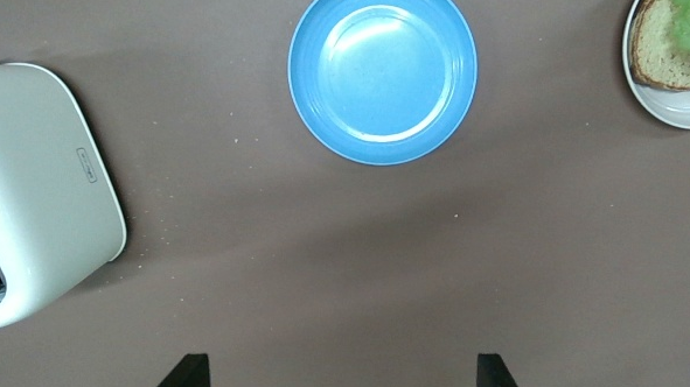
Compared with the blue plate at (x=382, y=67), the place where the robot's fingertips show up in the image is lower.
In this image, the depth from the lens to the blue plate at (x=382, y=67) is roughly 0.49 m.
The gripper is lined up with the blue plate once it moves 0.02 m to the right and 0.17 m up.
